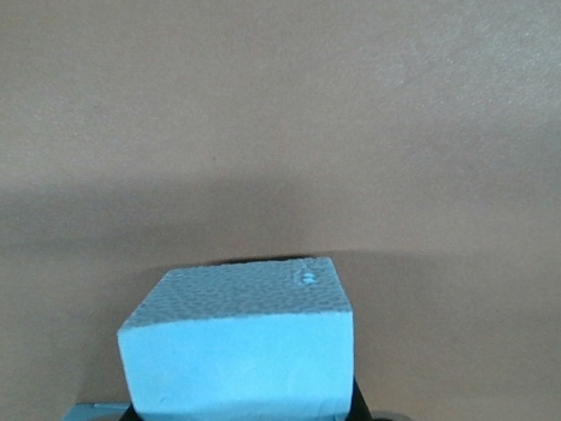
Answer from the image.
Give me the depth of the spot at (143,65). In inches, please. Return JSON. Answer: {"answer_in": 7.1}
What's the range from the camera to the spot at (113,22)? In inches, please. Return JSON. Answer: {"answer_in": 7.0}
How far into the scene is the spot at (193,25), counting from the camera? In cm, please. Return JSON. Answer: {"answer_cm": 17.7}
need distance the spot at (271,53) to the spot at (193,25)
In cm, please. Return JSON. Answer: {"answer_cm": 3.2}
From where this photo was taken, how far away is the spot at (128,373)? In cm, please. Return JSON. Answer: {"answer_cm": 11.9}
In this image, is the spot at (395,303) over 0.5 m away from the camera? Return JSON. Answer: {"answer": false}
